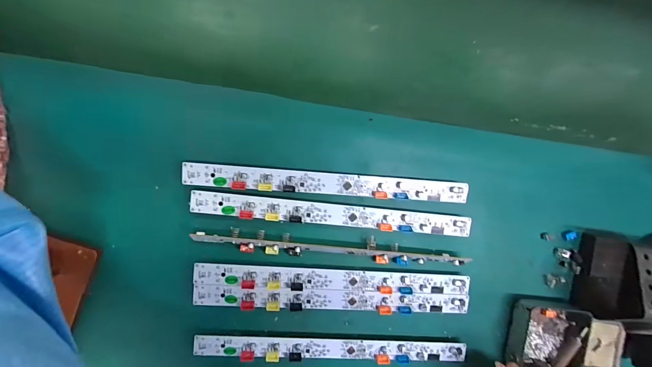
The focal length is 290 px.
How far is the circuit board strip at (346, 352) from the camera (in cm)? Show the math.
Endpoints: (193, 347), (466, 355)
Physical span ≈ 29.1 cm
Span in pixels = √((466 - 193)² + (355 - 347)²) = 273 px
Distance from the camera = focal length · physical span / span in pixels = 290 · 29.1 / 273 = 30.9 cm
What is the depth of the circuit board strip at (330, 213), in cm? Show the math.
Endpoints: (189, 201), (469, 229)
Physical span ≈ 28.8 cm
Span in pixels = √((469 - 189)² + (229 - 201)²) = 281 px
Distance from the camera = focal length · physical span / span in pixels = 290 · 28.8 / 281 = 29.7 cm
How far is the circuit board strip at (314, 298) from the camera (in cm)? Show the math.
Endpoints: (193, 297), (468, 307)
Physical span ≈ 28.7 cm
Span in pixels = √((468 - 193)² + (307 - 297)²) = 275 px
Distance from the camera = focal length · physical span / span in pixels = 290 · 28.7 / 275 = 30.3 cm
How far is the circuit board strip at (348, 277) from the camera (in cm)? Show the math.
Endpoints: (193, 272), (469, 286)
Physical span ≈ 29.0 cm
Span in pixels = √((469 - 193)² + (286 - 272)²) = 276 px
Distance from the camera = focal length · physical span / span in pixels = 290 · 29.0 / 276 = 30.5 cm
